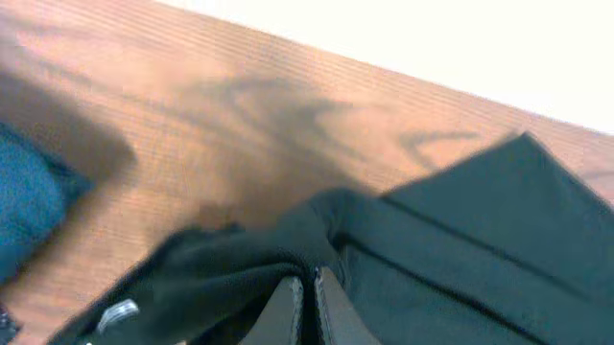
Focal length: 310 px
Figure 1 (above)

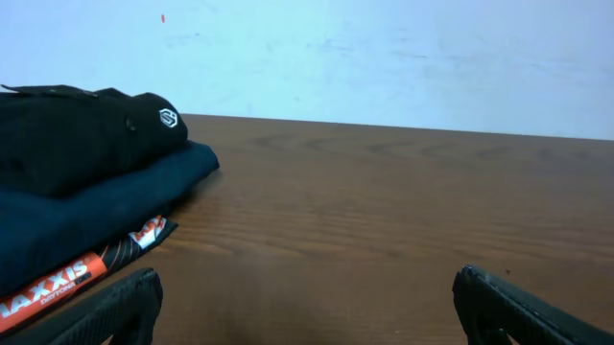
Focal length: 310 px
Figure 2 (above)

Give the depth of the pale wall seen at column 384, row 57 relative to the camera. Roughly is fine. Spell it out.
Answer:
fifty-six centimetres
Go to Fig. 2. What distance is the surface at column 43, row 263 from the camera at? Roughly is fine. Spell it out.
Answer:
twenty-two centimetres
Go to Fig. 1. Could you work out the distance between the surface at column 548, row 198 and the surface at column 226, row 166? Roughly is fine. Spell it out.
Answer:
thirty-four centimetres
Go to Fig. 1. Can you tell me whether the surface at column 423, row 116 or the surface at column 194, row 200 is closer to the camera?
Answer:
the surface at column 194, row 200
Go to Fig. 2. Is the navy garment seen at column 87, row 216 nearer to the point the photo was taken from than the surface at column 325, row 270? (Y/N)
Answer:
Y
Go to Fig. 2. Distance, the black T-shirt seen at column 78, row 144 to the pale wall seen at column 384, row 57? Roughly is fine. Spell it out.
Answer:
forty-nine centimetres
